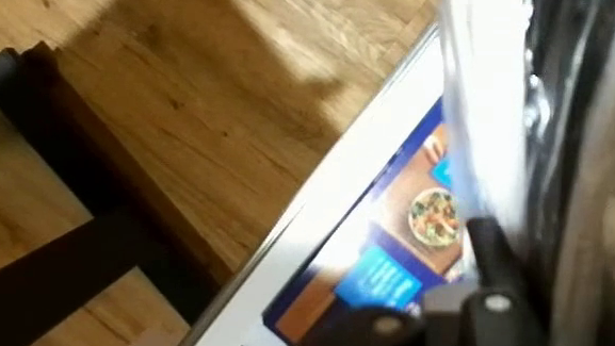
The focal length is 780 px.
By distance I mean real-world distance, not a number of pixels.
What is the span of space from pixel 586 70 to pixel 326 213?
198mm

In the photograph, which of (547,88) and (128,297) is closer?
(547,88)

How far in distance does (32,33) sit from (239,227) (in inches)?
16.56

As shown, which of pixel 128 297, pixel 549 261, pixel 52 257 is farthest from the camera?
pixel 128 297

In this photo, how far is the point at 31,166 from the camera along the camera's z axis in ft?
4.103

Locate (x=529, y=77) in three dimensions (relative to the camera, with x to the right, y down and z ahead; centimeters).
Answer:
(4.3, -1.9, 14.8)

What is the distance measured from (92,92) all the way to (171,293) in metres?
0.326

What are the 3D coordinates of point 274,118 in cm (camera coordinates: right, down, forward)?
(-4.6, -7.9, 115.3)

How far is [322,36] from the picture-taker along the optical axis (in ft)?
3.666

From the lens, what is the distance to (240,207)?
1.186 meters

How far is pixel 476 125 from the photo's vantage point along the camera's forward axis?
15.8 centimetres

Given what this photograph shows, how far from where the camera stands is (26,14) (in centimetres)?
120.9

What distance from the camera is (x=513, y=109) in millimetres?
151

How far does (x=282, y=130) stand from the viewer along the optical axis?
3.782 ft

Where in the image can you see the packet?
(487, 44)

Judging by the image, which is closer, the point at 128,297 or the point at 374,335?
the point at 374,335

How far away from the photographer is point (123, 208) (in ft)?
3.668

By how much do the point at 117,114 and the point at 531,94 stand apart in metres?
1.107
